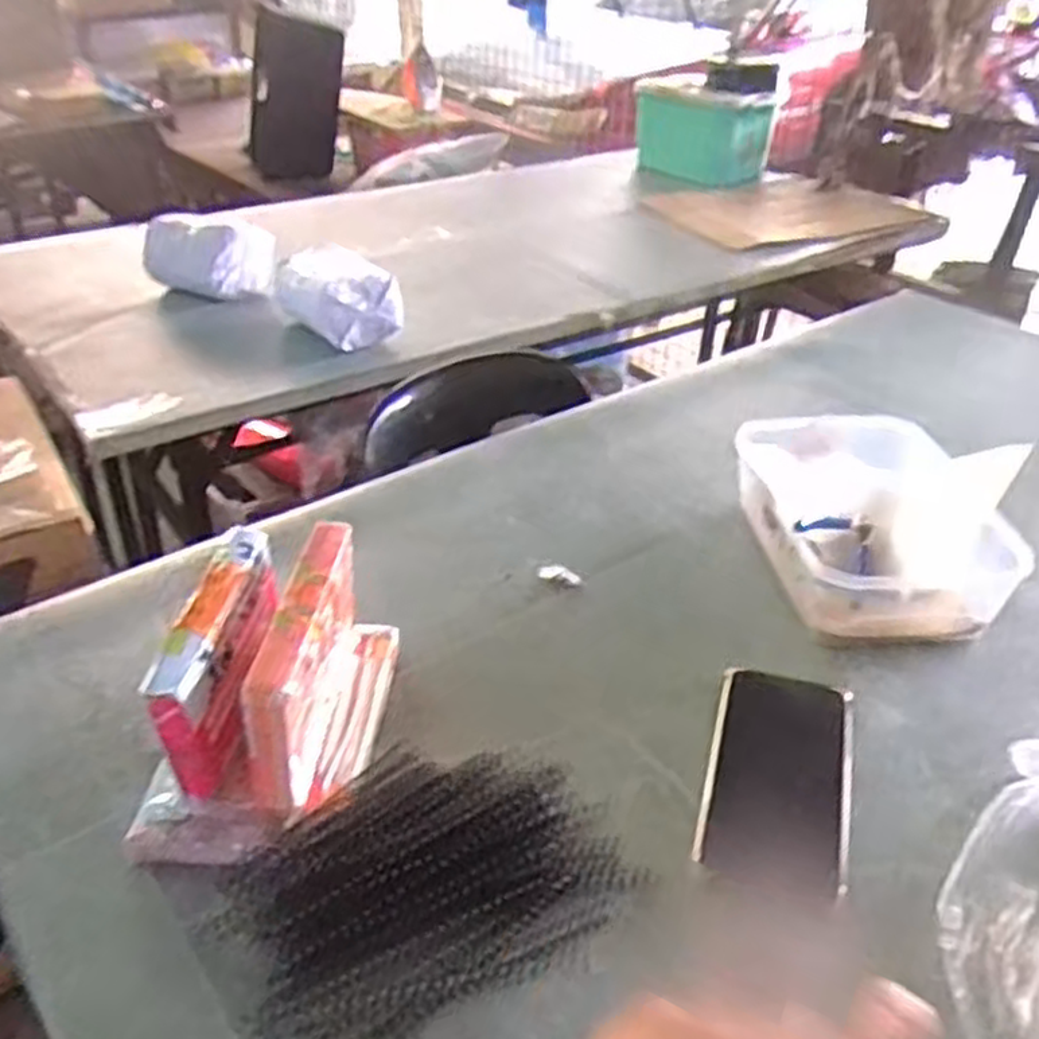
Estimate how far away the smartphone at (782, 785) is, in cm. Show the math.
Opposite edges: (771, 673), (771, 890)
Actual span across the view ≈ 12.9 cm
Span in the image = 890 - 673 = 217 px
Focal length ≈ 940 px
Distance from the camera = focal length · actual span / span in the image = 940 · 12.9 / 217 = 55.9 cm
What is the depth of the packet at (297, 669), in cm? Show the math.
Opposite edges: (340, 521), (264, 810)
Actual span across the view ≈ 17.4 cm
Span in the image = √((340 - 264)² + (810 - 521)²) = 299 px
Distance from the camera = focal length · actual span / span in the image = 940 · 17.4 / 299 = 54.7 cm
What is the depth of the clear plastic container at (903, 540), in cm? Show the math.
Opposite edges: (734, 447), (1030, 447)
Actual span across the view ≈ 23.4 cm
Span in the image = 1030 - 734 = 296 px
Distance from the camera = focal length · actual span / span in the image = 940 · 23.4 / 296 = 74.3 cm
